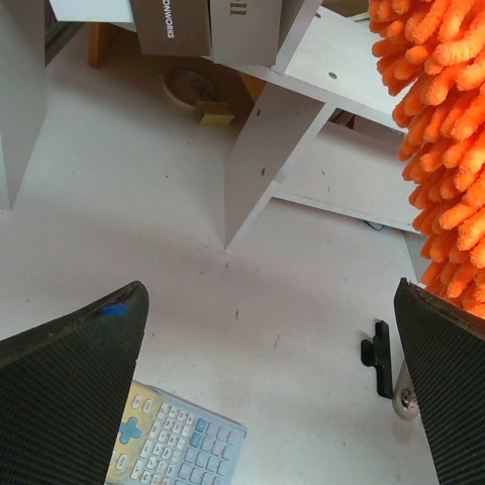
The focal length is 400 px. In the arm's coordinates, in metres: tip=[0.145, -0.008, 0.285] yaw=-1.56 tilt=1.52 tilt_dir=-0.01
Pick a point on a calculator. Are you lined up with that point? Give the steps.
Calculator: at (172, 442)
Spot straight below the gripper: (142, 426)
Gap right in the picture ≈ 0.028 m
Gap up in the picture ≈ -0.010 m
Picture right, in the arm's axes = (cos(yaw), sin(yaw)) = (cos(-1.56), sin(-1.56)) = (0.011, -1.000)
Picture up, in the arm's axes = (-sin(yaw), cos(yaw)) = (1.000, 0.011)
Move = gap right × picture right + gap up × picture up = 0.028 × (0.011, -1.000) + (-0.010) × (1.000, 0.011) = (-0.010, -0.028) m
Goal = tip + move = (0.145, -0.008) + (-0.010, -0.028) = (0.135, -0.036) m
Distance to move = √((-0.010)² + (-0.028)²) = 0.030 m
Lined up (within 0.02 m)? 0.030 ≥ 0.02, so no
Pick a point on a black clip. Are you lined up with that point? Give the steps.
Black clip: at (374, 353)
Spot straight below the gripper: (142, 426)
Gap right in the picture ≈ 0.270 m
Gap up in the picture ≈ 0.112 m
Picture right, in the arm's axes = (cos(yaw), sin(yaw)) = (cos(-1.56), sin(-1.56)) = (0.011, -1.000)
Picture up, in the arm's axes = (-sin(yaw), cos(yaw)) = (1.000, 0.011)
Move = gap right × picture right + gap up × picture up = 0.270 × (0.011, -1.000) + 0.112 × (1.000, 0.011) = (0.115, -0.269) m
Goal = tip + move = (0.145, -0.008) + (0.115, -0.269) = (0.260, -0.277) m
Distance to move = √(0.115² + (-0.269)²) = 0.293 m
Lined up (within 0.02 m)? 0.293 ≥ 0.02, so no
